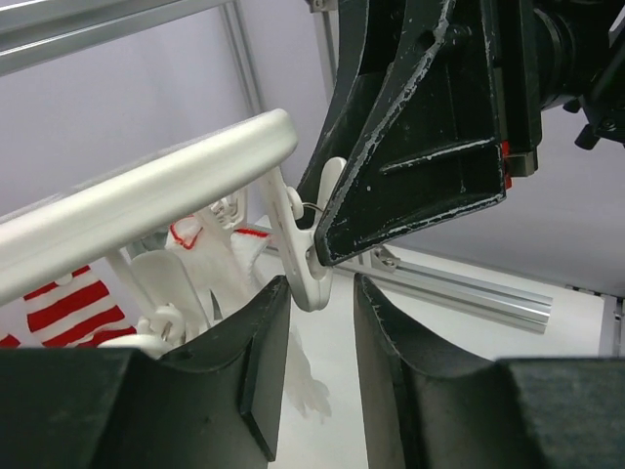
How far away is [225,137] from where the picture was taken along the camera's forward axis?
0.086 m

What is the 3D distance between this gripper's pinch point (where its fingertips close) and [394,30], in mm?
107

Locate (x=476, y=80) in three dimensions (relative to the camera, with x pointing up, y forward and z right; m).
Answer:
(0.056, 0.136, 0.057)

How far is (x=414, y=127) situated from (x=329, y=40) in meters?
0.403

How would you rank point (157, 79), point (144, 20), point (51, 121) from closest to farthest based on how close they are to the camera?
point (144, 20), point (51, 121), point (157, 79)

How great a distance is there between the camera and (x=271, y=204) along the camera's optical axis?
0.118m

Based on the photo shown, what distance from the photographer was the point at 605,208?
0.575 meters

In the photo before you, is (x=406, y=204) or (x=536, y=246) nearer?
(x=406, y=204)

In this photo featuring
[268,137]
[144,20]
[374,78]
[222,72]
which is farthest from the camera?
[222,72]

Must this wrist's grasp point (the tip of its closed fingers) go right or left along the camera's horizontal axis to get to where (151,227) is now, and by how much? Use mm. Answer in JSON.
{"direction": "left", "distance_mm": 38}

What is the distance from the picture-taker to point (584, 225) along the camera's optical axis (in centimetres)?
60.6

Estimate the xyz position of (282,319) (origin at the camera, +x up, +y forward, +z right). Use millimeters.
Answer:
(-26, 118, -11)

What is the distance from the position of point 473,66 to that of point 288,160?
2.530 ft

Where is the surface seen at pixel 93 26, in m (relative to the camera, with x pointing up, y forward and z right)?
(0.136, 0.246, -0.146)

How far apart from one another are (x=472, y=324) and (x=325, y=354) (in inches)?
9.18

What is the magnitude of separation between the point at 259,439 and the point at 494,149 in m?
0.124

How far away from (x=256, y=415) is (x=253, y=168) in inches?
2.10

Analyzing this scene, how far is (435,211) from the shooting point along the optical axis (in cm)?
14.2

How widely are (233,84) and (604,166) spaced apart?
67.8 cm

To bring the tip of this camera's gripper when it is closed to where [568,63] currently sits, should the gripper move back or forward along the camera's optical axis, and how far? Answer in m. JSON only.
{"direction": "forward", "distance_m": 0.022}

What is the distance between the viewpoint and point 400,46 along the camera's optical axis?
13.3cm

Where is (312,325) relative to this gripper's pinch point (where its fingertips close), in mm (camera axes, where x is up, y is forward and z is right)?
(-134, 495, -10)

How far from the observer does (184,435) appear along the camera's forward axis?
46mm

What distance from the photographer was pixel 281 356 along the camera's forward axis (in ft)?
0.369

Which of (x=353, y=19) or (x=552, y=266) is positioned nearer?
(x=353, y=19)

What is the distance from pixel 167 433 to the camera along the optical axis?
0.041m

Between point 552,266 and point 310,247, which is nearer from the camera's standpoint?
point 310,247
